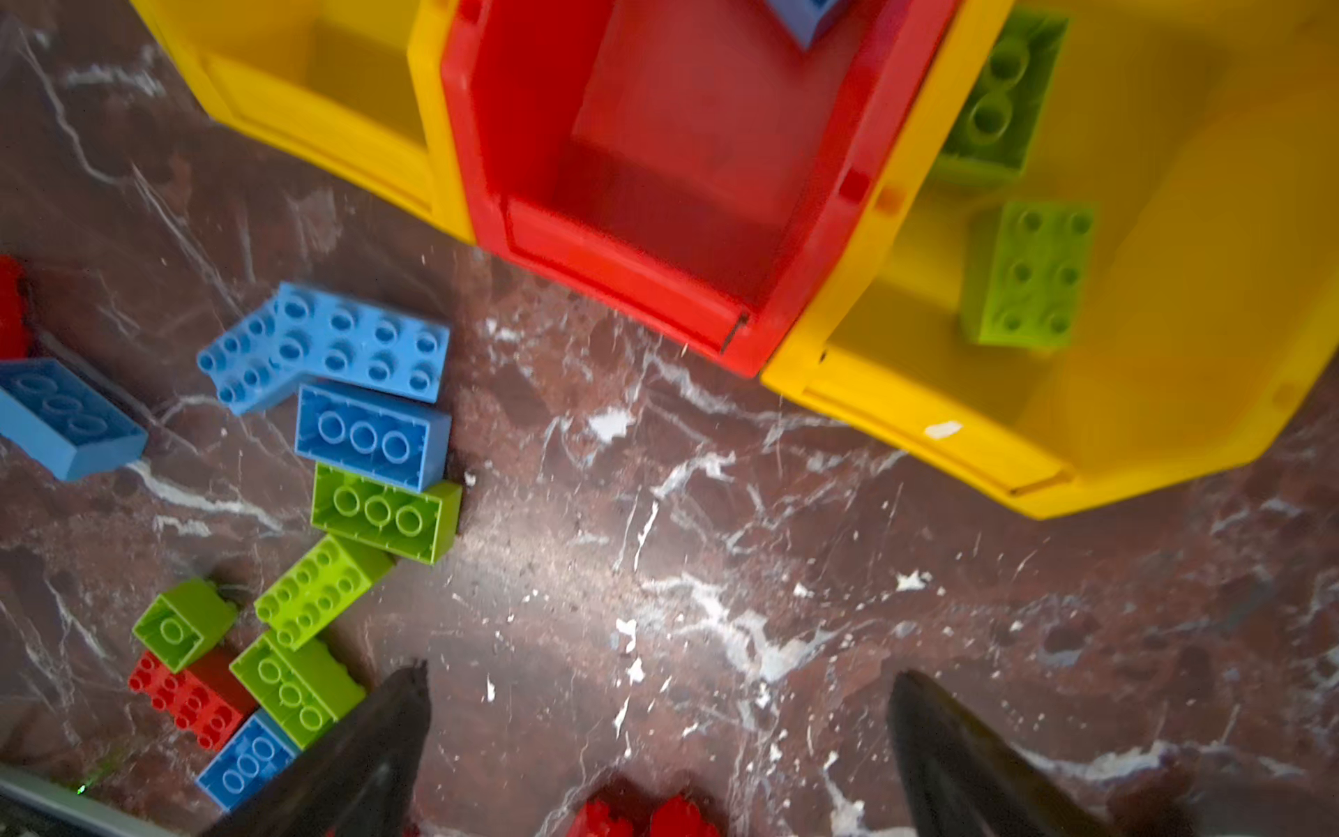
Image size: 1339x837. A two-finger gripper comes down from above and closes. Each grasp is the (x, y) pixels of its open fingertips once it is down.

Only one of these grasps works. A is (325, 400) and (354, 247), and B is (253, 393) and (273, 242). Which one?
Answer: A

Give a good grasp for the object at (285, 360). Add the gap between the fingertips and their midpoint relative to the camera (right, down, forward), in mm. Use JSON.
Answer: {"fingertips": [[380, 434], [385, 242]], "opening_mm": 82, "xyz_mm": [-124, -34, 217]}

